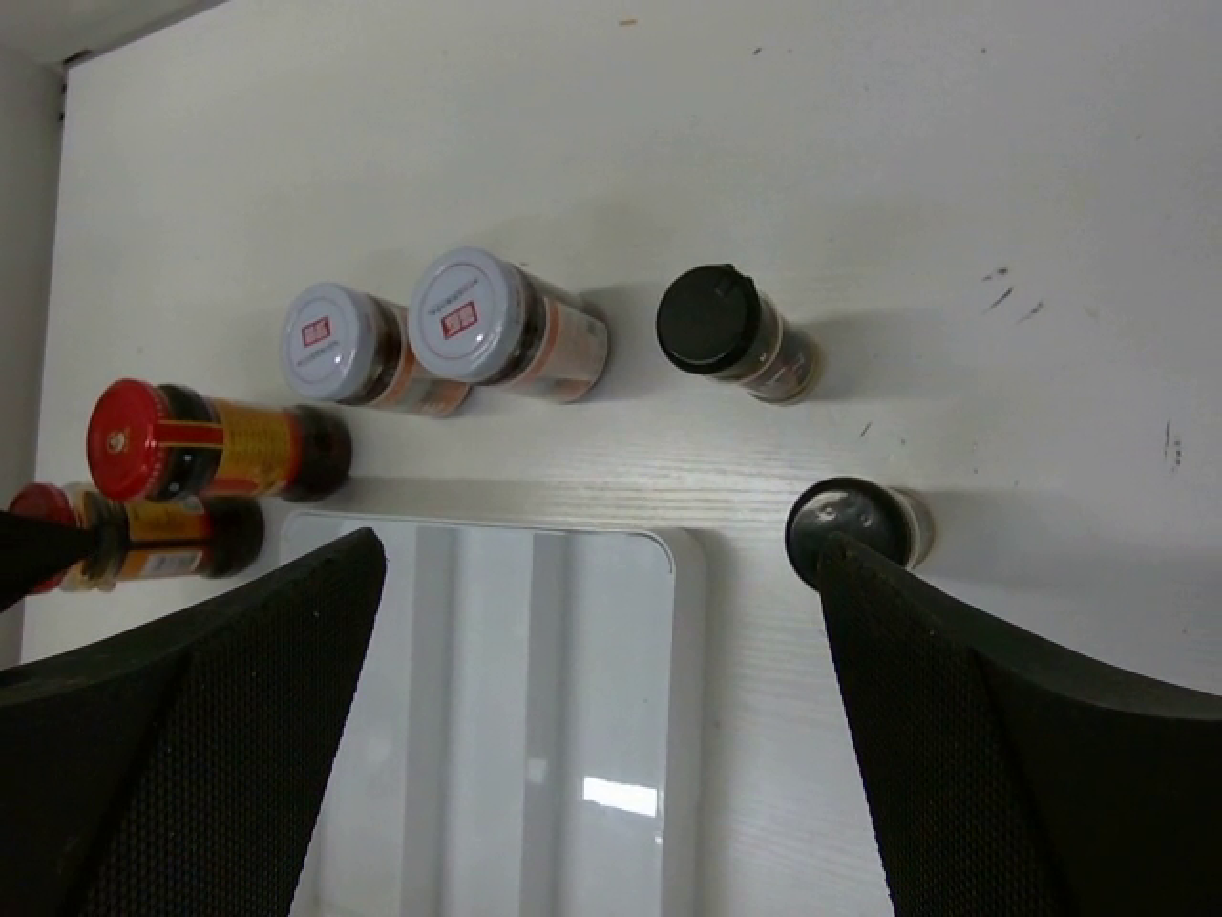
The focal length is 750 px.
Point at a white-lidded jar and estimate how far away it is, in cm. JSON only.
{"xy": [346, 352], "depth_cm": 37.3}
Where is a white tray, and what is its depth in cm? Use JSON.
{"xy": [516, 774], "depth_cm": 41.5}
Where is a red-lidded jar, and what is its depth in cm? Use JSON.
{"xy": [210, 535], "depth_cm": 50.2}
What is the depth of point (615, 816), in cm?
38.5
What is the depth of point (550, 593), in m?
0.41
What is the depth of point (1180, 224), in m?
0.29
